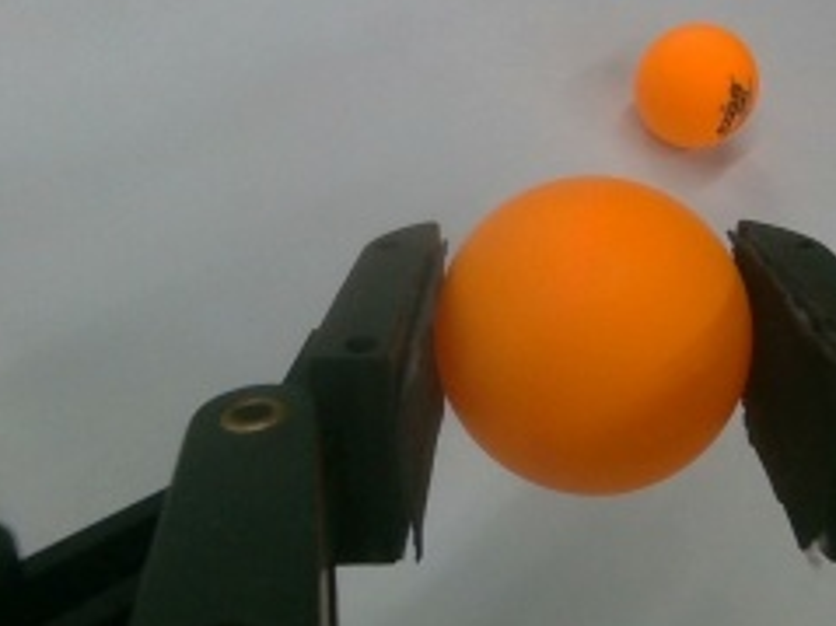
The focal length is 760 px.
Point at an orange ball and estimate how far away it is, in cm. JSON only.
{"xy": [589, 333], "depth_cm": 7.1}
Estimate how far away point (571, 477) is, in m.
0.081
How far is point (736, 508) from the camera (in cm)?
19.9
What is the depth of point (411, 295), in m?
0.084
